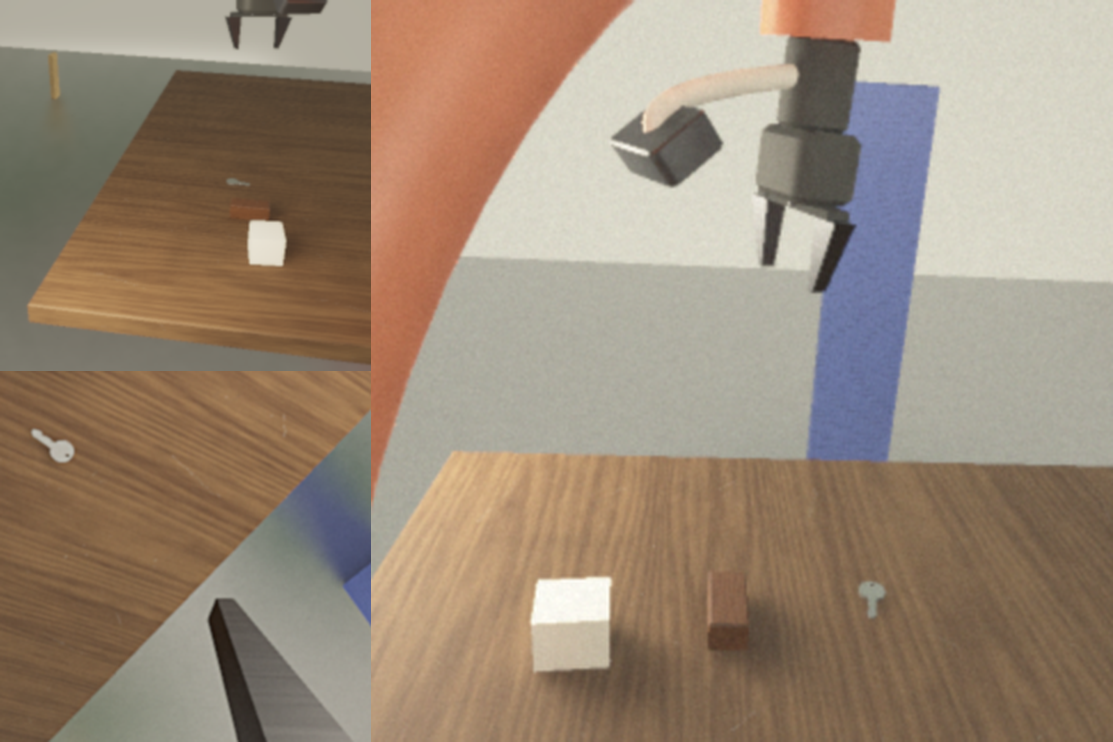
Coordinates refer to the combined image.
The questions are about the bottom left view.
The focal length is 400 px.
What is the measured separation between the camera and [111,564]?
0.471m

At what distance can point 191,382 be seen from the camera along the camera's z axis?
0.348m

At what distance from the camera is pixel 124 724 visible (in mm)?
2477

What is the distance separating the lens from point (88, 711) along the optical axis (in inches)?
91.40

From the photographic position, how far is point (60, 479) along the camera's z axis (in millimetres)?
380

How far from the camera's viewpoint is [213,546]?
0.485 metres

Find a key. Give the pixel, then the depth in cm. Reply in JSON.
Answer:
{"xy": [55, 446], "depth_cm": 35.2}
